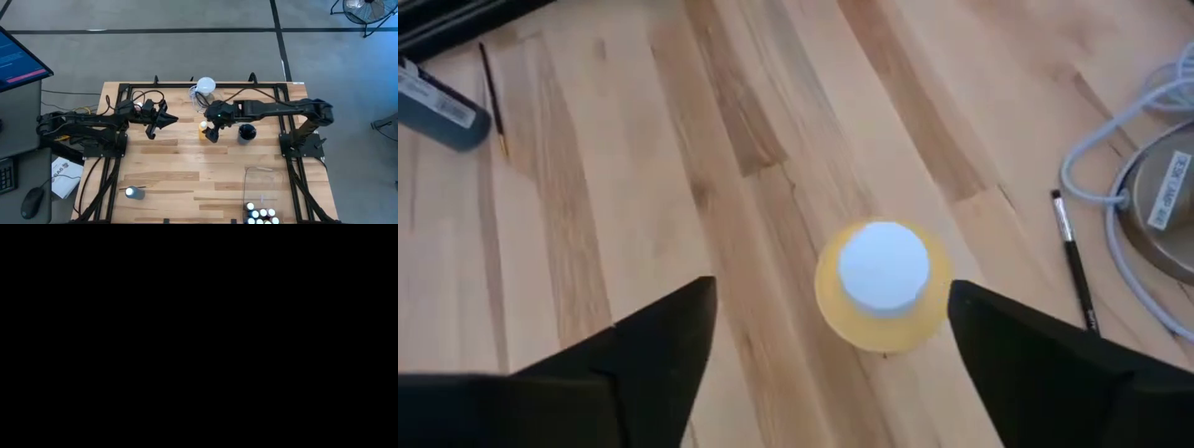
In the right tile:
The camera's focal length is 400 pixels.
Does the thin dark paintbrush at (1072, 260) lie on the left-hand or right-hand side of the gripper?
A: right
B: left
A
What is the projected distance from the fingertips to the thin dark paintbrush at (1072, 260) along the approach direction?
A: 29.4 centimetres
B: 20.2 centimetres
C: 9.5 centimetres
D: 13.8 centimetres
D
